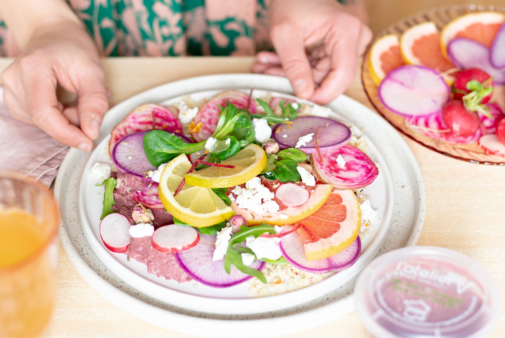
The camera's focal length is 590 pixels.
the large white charger plate at pixel (221, 301) depth:
16.3 inches
the lemon slice at pixel (232, 176) depth estimate:
16.9 inches
the grapefruit slice at pixel (330, 226) to the lemon slice at pixel (232, 176) dist:
3.2 inches
